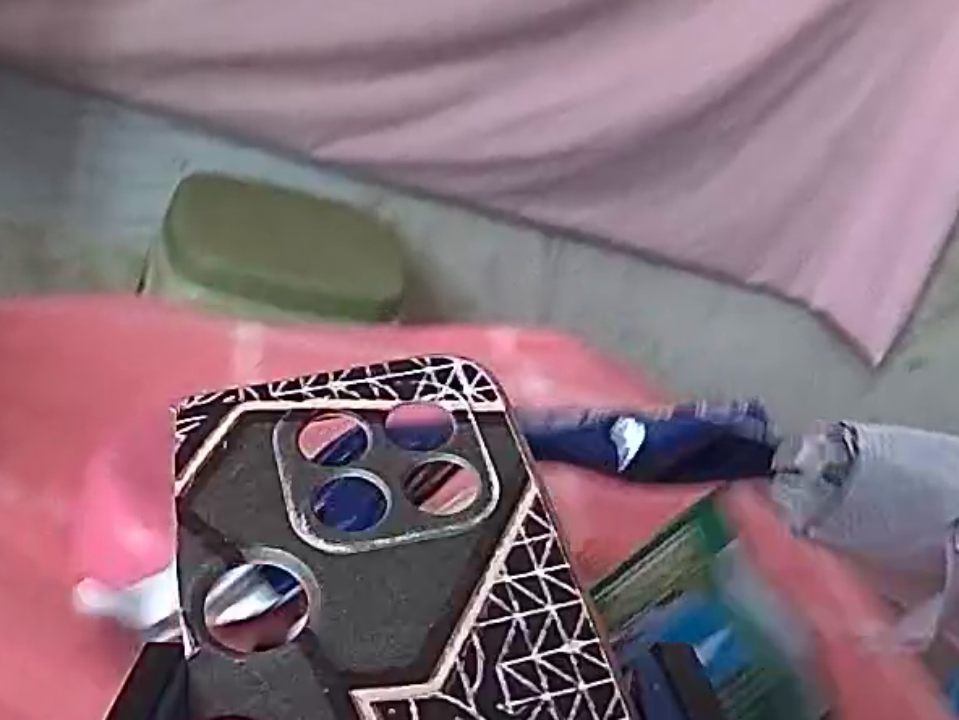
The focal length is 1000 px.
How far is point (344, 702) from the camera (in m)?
0.11
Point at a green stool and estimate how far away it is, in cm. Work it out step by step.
Location: (235, 245)
Opposite edges: (161, 229), (404, 284)
Span in the image = √((404 - 161)² + (284 - 229)²) = 249 px
Physical span ≈ 23.0 cm
Depth = focal length · physical span / span in the image = 1000 · 23.0 / 249 = 92.4 cm
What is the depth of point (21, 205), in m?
1.05
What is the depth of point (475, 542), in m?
0.12
